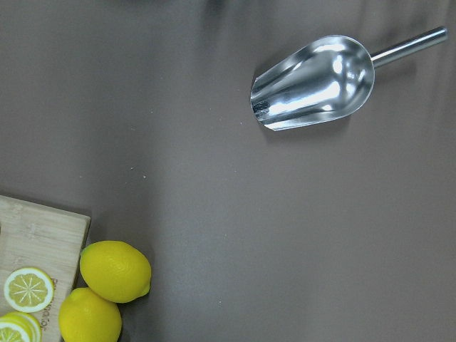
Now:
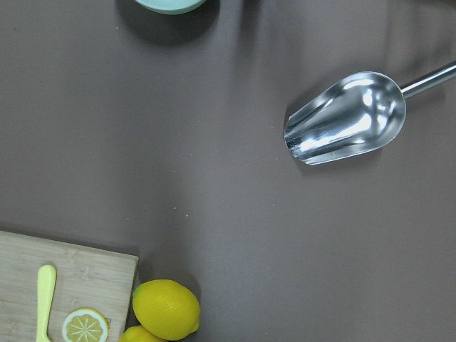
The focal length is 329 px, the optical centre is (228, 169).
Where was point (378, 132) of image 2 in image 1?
[346, 100]
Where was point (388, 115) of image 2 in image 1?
[357, 84]
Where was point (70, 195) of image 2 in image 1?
[19, 147]
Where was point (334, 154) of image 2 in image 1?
[300, 120]
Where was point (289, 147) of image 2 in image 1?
[255, 112]
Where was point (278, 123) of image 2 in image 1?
[245, 86]
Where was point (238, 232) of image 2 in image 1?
[197, 197]
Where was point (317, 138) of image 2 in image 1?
[283, 103]
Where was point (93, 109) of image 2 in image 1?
[48, 56]
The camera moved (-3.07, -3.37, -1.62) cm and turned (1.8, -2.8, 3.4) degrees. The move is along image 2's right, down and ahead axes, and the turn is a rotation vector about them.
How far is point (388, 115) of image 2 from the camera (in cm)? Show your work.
In image 1: (357, 84)
Lens distortion: small
With the camera's turn undone = (357, 84) rotated by (-1.8, 2.8, -3.4) degrees = (370, 85)
Shift in y = 85 − 115 = -30 px
Pixels from centre = 85 − 169 = -84 px
Depth = (focal length × move down − pixels from centre × move ahead) ÷ shift = (329 × (-3.37) − (-84) × (-1.62)) ÷ (-30) = (-1108.73 − 136.08) ÷ (-30) = -1244.81 ÷ (-30) = 41.5 cm
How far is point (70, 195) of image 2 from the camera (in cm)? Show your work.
In image 1: (19, 147)
Lens distortion: small
With the camera's turn undone = (19, 147) rotated by (-1.8, 2.8, -3.4) degrees = (40, 169)
Shift in x = 40 − 70 = -30 px
Pixels from centre = 40 − 228 = -188 px
Depth = (focal length × move right − pixels from centre × move ahead) ÷ shift = (329 × (-3.07) − (-188) × (-1.62)) ÷ (-30) = (-1010.03 − 304.56) ÷ (-30) = -1314.59 ÷ (-30) = 43.8 cm
